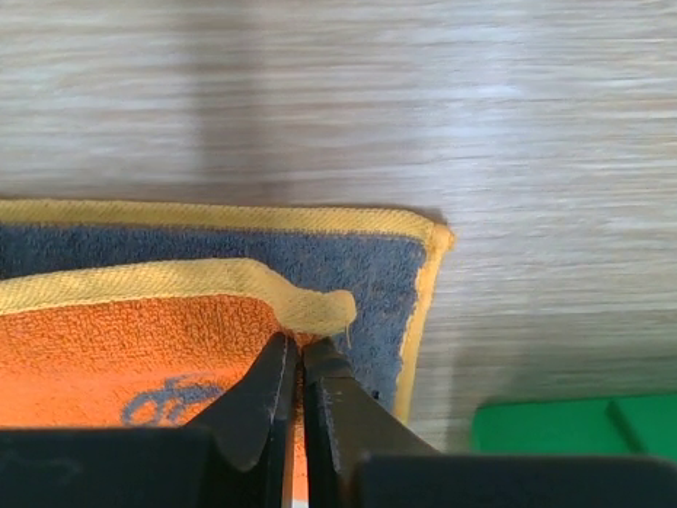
distance camera to pixel (591, 383) ... 9.0 inches
depth reading for pixel (417, 322) ... 7.8 inches
pixel (383, 124) depth value ... 6.7 inches
depth reading for pixel (623, 13) ... 6.3 inches
estimated depth of pixel (47, 35) ... 6.0 inches
pixel (569, 221) z distance from camera ... 7.5 inches
